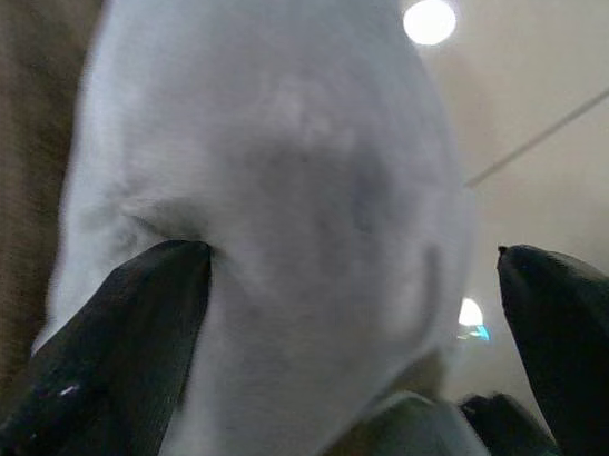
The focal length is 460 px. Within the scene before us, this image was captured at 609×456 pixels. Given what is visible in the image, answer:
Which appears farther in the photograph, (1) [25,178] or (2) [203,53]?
(1) [25,178]

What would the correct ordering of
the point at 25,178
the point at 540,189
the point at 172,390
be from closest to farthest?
the point at 172,390, the point at 25,178, the point at 540,189

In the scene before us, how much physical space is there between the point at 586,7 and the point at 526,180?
0.189 meters

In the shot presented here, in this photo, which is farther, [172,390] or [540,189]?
[540,189]

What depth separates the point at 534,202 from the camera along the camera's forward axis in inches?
17.37

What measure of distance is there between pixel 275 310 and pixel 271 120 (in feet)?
0.133

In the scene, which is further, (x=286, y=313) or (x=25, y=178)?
(x=25, y=178)

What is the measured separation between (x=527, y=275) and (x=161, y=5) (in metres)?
0.098

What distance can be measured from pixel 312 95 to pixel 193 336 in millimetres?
56

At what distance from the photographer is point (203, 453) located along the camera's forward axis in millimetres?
105

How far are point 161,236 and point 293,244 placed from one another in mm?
28

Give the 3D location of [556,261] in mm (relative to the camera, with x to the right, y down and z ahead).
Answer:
(48, 6, 86)

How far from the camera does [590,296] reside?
73 millimetres

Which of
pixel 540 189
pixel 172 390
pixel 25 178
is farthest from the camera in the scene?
pixel 540 189

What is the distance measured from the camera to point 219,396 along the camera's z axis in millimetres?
100

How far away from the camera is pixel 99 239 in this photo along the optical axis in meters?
0.105

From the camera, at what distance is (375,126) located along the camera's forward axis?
0.107 m

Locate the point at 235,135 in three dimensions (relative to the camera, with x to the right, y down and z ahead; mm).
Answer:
(-14, -19, 95)

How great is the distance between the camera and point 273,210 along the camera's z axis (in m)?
0.097

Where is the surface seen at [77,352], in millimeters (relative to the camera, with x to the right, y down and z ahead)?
(-31, 17, 64)

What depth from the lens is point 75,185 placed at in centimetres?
11.2

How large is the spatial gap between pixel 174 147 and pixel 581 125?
0.464 m

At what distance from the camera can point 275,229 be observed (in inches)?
3.86
